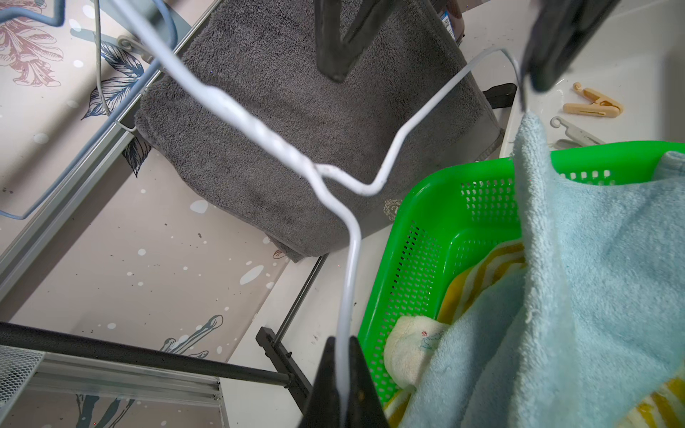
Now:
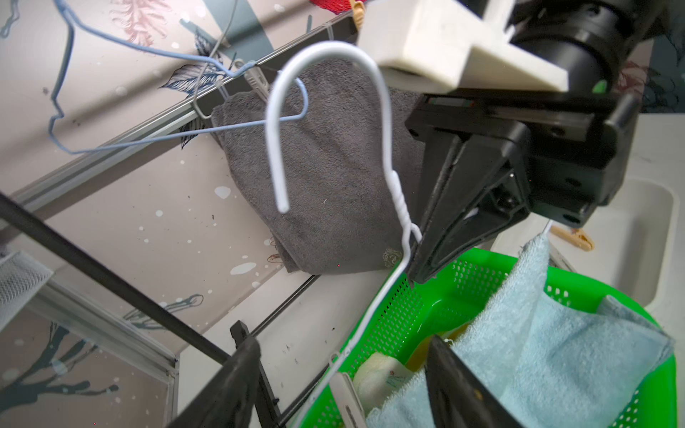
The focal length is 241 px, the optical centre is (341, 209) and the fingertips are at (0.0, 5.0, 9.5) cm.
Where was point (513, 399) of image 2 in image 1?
[575, 321]
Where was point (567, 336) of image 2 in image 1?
[621, 221]
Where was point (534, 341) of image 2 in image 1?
[578, 243]
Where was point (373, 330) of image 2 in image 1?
[391, 294]
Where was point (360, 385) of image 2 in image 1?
[391, 360]
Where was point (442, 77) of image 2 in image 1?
out of view
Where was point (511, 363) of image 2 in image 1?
[562, 278]
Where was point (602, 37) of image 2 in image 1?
out of view
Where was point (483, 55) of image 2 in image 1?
out of view
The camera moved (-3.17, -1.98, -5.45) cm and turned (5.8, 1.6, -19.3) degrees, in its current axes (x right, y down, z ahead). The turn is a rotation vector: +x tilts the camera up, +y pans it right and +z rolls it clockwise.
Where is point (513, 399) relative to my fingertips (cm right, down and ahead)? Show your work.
Same point in image 1: (575, 321)
Lens distortion: small, but non-square pixels can throw off triangulation
Depth ≈ 22.9 cm
Right of the camera ≈ 16.5 cm
Down from the camera ≈ 17.0 cm
From the fingertips = (right, down, depth) - fingertips = (16.5, 17.0, 22.9) - (0.0, 5.0, 9.5) = (16.5, 12.0, 13.4) cm
Is that point where the fingertips would close? no
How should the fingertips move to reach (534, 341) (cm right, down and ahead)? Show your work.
Same point in image 1: (578, 243)
Lens distortion: small, but non-square pixels can throw off triangulation
Depth ≈ 25.2 cm
Right of the camera ≈ 20.3 cm
Down from the camera ≈ 13.0 cm
From the fingertips = (right, down, depth) - fingertips = (20.3, 13.0, 25.2) - (0.0, 5.0, 9.5) = (20.3, 8.0, 15.7) cm
Is that point where the fingertips would close? no
